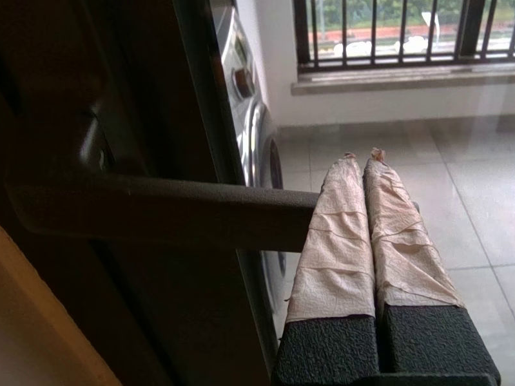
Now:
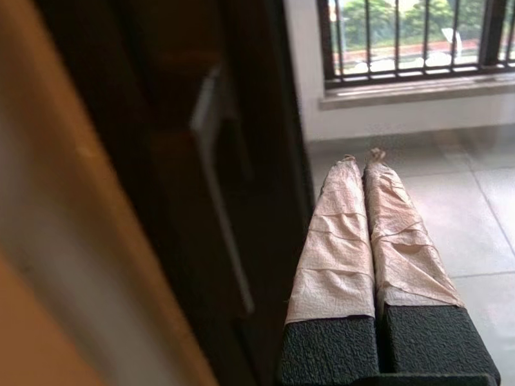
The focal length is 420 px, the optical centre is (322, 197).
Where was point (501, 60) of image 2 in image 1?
[478, 50]
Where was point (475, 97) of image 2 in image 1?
[451, 87]
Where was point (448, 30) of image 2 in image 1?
[427, 14]
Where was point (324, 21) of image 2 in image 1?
[299, 0]
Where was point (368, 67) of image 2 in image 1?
[343, 53]
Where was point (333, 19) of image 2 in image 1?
out of view
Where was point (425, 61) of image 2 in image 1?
[402, 47]
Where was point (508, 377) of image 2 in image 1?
hidden
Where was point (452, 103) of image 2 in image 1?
[428, 92]
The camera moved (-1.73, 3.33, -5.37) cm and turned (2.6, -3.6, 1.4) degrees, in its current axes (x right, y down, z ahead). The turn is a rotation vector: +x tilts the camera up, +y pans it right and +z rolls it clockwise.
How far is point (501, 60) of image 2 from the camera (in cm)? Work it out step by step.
In image 1: (478, 50)
Lens distortion: small
With the camera's turn undone = (478, 50) rotated by (-2.6, 3.6, -1.4) degrees = (503, 64)
Disparity in y = 64 - 60 = 4 px, too small to triangulate
Depth ~ 199.4 cm
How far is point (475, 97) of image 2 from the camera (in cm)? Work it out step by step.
In image 1: (451, 87)
Lens distortion: small
With the camera's turn undone = (451, 87) rotated by (-2.6, 3.6, -1.4) degrees = (476, 102)
Disparity in y = 102 - 97 = 5 px, too small to triangulate
Depth ~ 198.4 cm
